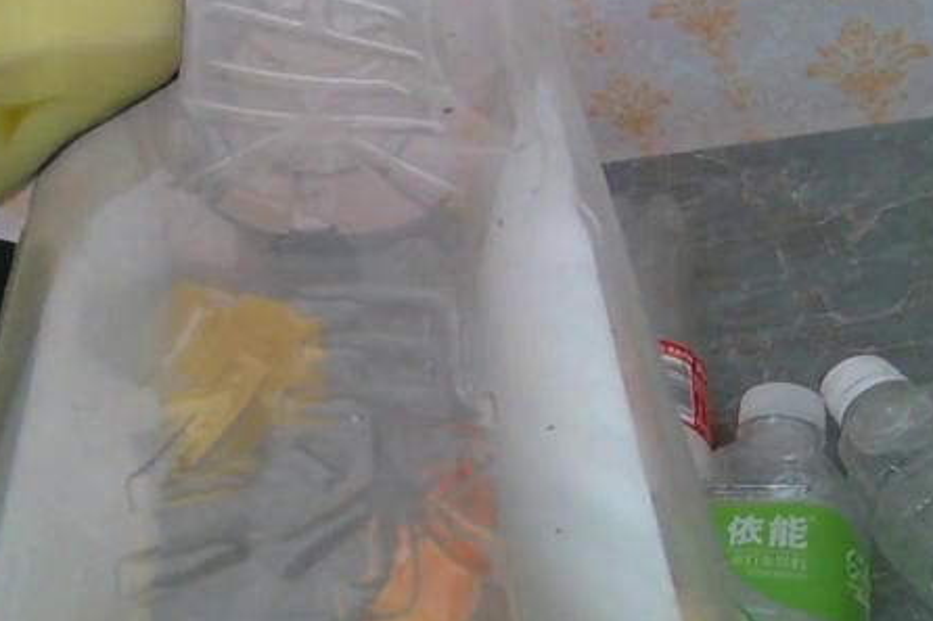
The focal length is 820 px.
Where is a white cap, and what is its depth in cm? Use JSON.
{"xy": [856, 375], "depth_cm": 32.5}
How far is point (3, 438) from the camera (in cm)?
6.4
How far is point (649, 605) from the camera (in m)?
0.058
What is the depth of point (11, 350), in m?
0.068
